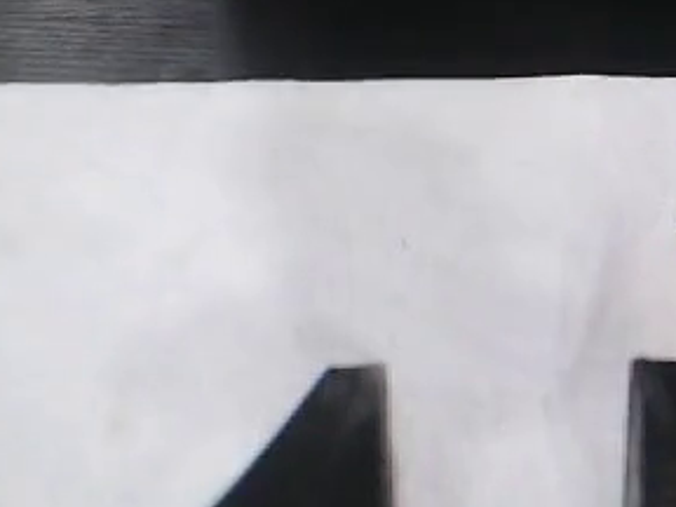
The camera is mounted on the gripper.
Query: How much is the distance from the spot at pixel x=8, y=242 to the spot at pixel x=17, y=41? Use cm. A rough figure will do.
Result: About 9 cm.
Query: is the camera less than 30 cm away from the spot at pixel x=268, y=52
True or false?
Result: False.
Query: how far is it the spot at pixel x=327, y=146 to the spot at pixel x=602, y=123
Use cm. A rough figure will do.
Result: About 12 cm.
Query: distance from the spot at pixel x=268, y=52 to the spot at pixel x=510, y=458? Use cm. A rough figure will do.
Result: About 20 cm.
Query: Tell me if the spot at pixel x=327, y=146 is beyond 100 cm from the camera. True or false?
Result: False.
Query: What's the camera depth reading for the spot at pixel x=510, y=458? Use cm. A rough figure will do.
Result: About 42 cm.
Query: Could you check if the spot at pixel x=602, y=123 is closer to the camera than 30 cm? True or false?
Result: False.
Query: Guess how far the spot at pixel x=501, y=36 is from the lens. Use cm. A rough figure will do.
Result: About 50 cm.
